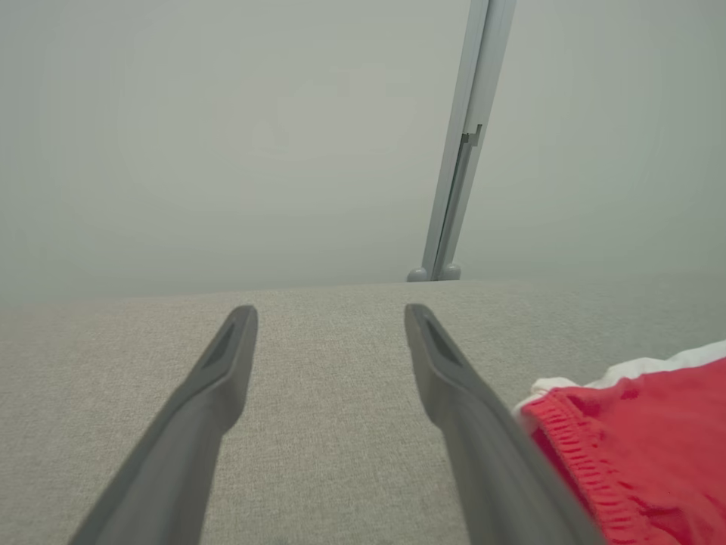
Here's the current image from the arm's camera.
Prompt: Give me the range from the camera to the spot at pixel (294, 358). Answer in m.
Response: The spot at pixel (294, 358) sits about 0.280 m away.

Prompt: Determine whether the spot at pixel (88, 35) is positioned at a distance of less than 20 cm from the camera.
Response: no

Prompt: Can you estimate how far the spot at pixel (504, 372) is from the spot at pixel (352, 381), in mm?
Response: My estimate is 112 mm.

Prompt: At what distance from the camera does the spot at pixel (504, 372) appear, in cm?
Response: It's 28.1 cm away.

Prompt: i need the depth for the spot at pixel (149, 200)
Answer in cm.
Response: Roughly 51.6 cm.

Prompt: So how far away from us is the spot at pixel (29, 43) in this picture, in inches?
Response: The depth is 15.0 in.

